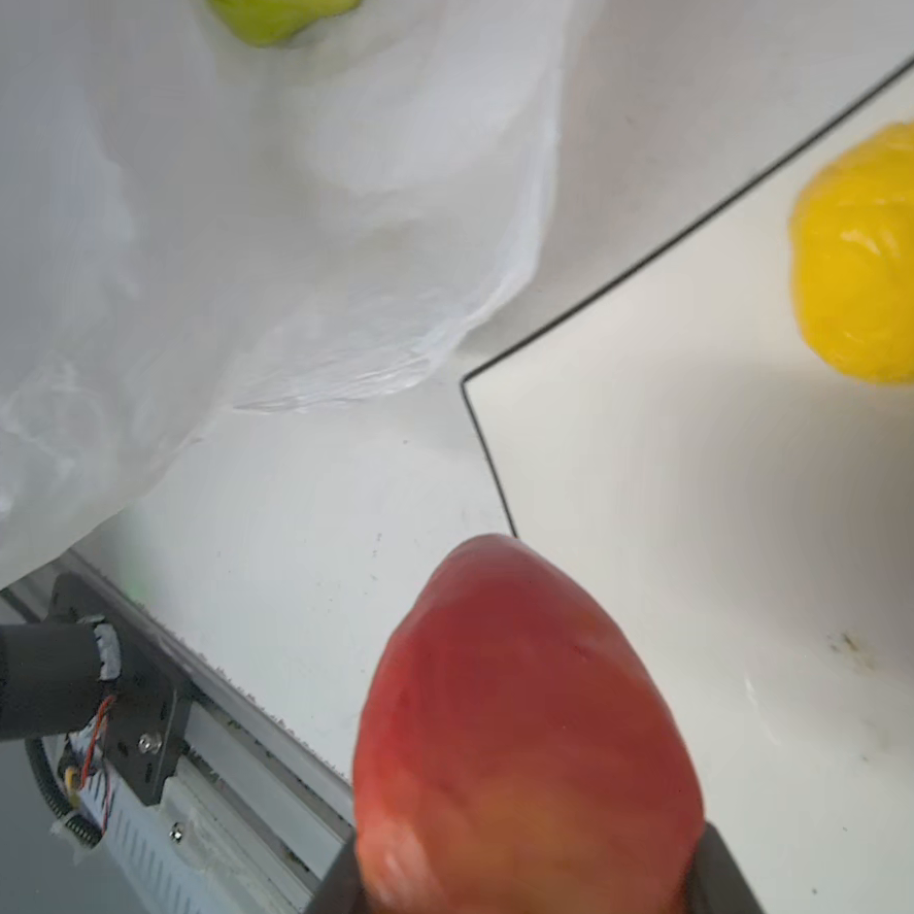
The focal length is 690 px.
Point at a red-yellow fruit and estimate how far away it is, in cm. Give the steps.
Position in the image: (526, 785)
Edges: (354, 802), (697, 786)
Size in pixels = √((697 − 354)² + (802 − 786)²) = 343 px
Real size ≈ 3.9 cm
Depth = focal length × real size / size in pixels = 690 × 3.9 / 343 = 7.8 cm
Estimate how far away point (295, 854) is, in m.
0.30
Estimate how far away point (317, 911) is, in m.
0.07
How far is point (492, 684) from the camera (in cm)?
7.7
